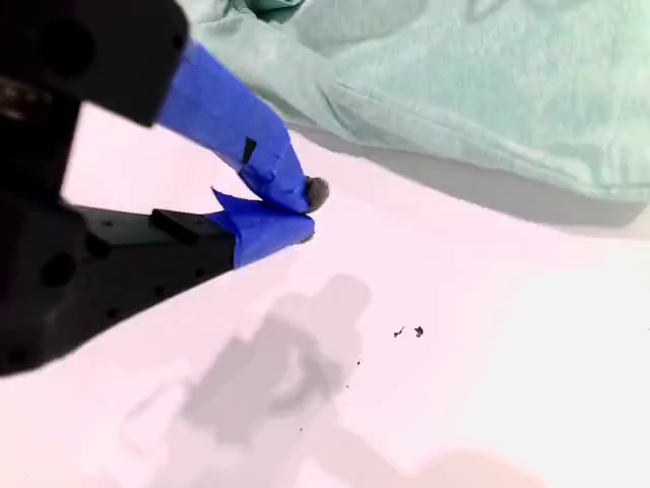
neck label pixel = neck label not visible
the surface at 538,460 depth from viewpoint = 5 in
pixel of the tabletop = 488,386
